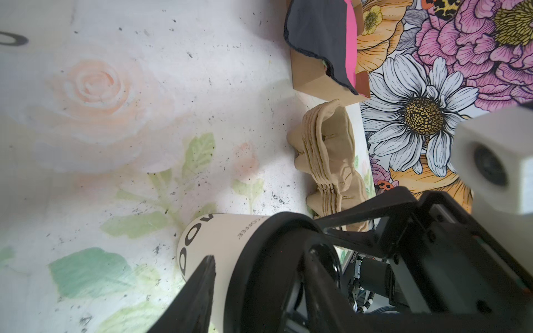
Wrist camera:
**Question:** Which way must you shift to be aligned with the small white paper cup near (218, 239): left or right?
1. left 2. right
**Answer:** 1. left

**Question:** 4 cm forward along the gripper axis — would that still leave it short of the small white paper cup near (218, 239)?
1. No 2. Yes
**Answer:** 1. No

